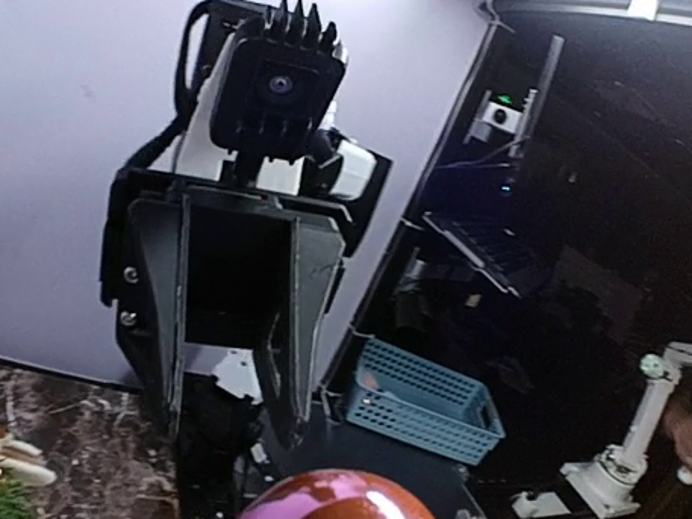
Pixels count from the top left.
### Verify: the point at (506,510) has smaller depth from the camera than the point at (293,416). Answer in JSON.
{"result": false}

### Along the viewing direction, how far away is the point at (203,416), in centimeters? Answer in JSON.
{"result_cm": 56.4}

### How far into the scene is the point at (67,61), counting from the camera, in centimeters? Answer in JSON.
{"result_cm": 56.4}

